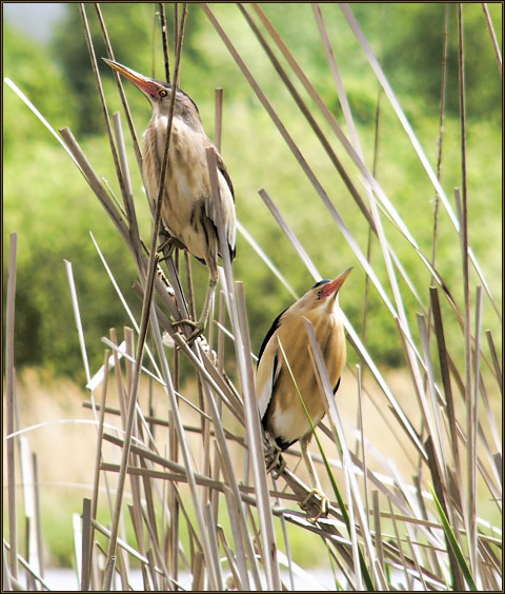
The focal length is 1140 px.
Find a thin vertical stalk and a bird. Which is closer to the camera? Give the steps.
Thin vertical stalk: pixel (141, 336), depth ≈ 98.1 cm
Bird: pixel (185, 180), depth ≈ 120.8 cm
Compare the depths: 98.1 < 120.8
Closer: thin vertical stalk
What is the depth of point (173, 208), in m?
1.21
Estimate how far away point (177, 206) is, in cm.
120.5
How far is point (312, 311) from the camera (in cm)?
137.7
